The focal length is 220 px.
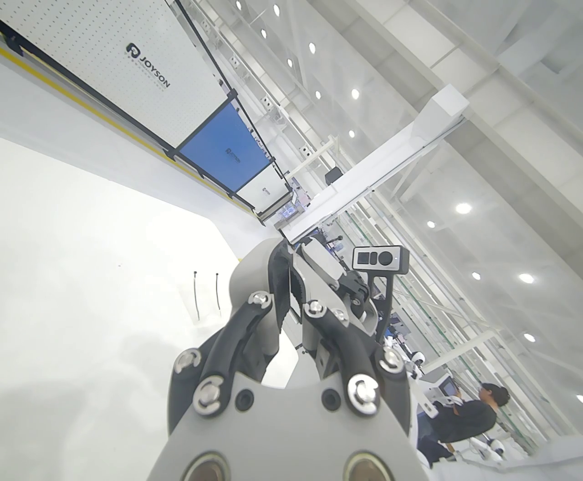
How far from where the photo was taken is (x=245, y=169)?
2.861 m

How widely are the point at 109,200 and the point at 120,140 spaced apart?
1.608 meters

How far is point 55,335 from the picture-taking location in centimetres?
21.3

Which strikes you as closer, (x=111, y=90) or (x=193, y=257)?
(x=193, y=257)

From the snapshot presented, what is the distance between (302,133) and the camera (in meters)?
5.003

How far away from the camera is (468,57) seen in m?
2.018

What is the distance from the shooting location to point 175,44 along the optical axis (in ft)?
4.650

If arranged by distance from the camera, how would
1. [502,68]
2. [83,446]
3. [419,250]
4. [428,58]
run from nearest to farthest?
[83,446]
[502,68]
[428,58]
[419,250]

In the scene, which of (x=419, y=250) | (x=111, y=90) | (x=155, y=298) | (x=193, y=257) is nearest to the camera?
(x=155, y=298)

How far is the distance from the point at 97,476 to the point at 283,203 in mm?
3899

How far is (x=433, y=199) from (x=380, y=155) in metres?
1.388

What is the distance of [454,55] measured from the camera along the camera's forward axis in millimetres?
2070

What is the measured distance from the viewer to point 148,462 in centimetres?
21.2

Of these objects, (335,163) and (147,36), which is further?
(335,163)

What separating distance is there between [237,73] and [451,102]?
4876 millimetres

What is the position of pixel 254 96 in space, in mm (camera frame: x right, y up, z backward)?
(-783, 3795, -4902)

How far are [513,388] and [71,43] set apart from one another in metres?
7.513

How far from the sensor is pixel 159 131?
6.107 ft

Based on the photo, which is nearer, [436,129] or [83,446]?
[83,446]

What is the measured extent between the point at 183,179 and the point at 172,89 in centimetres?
72.9

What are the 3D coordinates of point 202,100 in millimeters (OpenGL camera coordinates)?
(-766, 1376, -1826)

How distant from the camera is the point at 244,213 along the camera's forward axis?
326.0 centimetres

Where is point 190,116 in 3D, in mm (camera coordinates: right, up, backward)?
(-899, 1276, -1892)
